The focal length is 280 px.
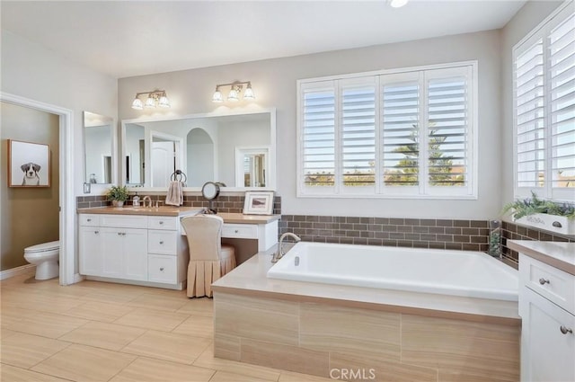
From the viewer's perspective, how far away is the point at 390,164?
9.48ft

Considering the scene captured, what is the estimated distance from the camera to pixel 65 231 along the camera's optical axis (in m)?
3.26

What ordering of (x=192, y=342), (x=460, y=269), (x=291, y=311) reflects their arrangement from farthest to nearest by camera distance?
(x=460, y=269), (x=192, y=342), (x=291, y=311)

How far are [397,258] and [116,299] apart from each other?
9.41 feet

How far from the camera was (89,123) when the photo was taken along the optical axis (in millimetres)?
3488

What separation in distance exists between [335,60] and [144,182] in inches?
114

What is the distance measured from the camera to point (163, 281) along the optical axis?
121 inches

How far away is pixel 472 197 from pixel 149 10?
11.0 feet

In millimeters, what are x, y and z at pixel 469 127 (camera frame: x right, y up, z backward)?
(1765, 619, -2688)

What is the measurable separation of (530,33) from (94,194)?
15.6 feet

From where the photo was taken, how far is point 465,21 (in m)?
2.49

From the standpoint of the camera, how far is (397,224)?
2873 millimetres

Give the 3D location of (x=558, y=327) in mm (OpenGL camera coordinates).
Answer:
(1171, -590, -1197)

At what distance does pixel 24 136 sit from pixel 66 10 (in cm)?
238

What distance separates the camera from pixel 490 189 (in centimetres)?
266

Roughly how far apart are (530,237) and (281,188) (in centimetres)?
227

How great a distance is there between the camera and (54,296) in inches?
116

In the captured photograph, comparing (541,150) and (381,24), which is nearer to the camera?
(541,150)

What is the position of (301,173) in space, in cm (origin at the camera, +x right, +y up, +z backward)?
(16, 19, -316)

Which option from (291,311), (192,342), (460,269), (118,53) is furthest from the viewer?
(118,53)

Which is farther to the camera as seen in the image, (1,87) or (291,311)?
(1,87)

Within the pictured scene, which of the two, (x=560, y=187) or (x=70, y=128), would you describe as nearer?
(x=560, y=187)

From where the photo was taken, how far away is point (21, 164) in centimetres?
372
